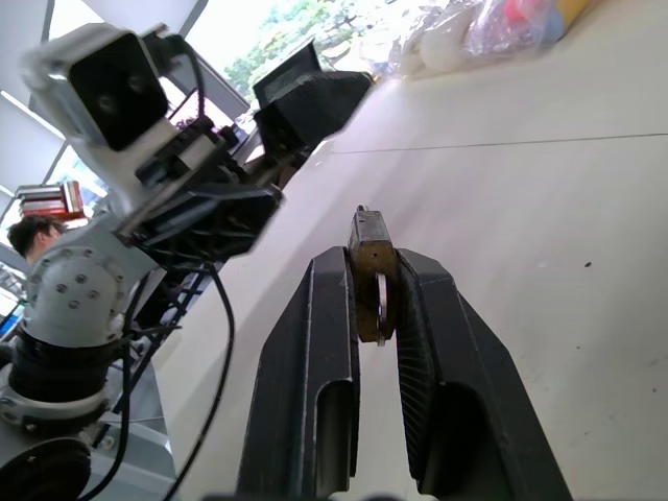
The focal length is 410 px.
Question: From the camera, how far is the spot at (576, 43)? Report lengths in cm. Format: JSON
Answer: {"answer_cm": 36.9}

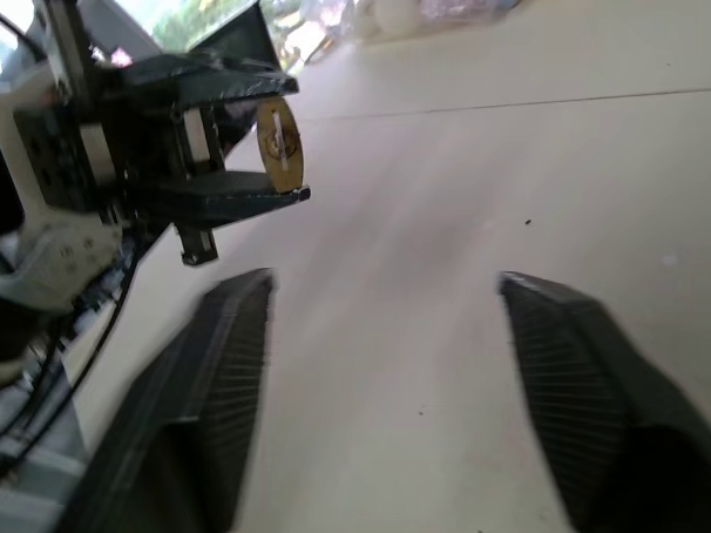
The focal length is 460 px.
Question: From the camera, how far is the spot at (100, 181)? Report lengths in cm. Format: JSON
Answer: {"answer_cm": 15.8}

